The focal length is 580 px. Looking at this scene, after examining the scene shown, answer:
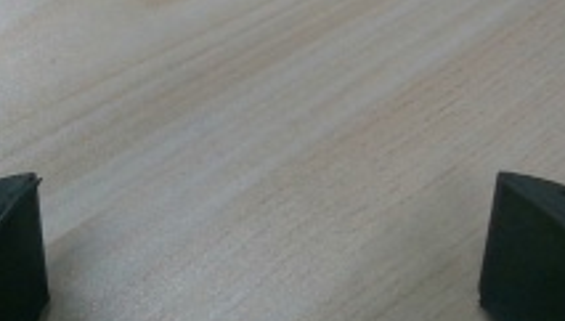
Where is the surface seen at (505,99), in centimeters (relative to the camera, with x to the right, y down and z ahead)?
(4.9, -1.4, 13.5)

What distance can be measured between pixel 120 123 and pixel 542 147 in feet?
0.296

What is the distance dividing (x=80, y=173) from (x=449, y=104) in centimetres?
8.1

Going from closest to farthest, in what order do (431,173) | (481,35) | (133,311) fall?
(133,311)
(431,173)
(481,35)

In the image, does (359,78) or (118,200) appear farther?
(359,78)

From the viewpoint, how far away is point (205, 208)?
0.372 ft

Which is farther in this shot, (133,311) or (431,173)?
(431,173)

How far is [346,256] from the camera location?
112 millimetres

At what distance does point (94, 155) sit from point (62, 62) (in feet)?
0.086

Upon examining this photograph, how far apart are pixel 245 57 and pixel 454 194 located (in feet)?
0.179

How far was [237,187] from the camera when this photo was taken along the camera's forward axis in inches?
4.59

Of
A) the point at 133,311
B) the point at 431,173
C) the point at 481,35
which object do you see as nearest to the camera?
the point at 133,311

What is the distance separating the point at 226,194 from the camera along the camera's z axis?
0.115 m

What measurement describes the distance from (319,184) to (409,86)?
3.4 cm

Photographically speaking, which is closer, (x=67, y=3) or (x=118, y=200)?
(x=118, y=200)

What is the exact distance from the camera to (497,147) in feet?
0.421

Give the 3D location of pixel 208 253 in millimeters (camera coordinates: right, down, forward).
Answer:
(-14, 18, 109)

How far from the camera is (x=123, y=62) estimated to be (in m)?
0.128

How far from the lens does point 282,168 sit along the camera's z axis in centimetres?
12.0

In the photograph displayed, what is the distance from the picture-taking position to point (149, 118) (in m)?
0.122

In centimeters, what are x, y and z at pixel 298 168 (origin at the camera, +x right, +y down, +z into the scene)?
(0.3, 0.2, 12.0)

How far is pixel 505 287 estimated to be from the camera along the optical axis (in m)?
0.091

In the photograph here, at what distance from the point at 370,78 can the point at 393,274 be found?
1.81 inches
